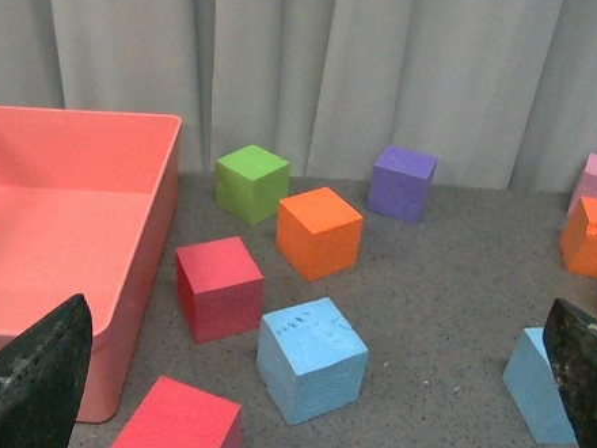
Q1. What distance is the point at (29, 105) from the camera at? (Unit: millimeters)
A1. Approx. 651 mm

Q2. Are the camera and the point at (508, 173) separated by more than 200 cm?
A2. No

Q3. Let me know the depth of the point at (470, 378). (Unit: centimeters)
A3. Approx. 45.8 cm

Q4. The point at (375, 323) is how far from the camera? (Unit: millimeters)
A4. Approx. 500 mm

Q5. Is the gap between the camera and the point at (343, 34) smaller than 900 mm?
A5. Yes

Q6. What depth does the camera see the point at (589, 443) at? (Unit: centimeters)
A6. Approx. 9.1 cm

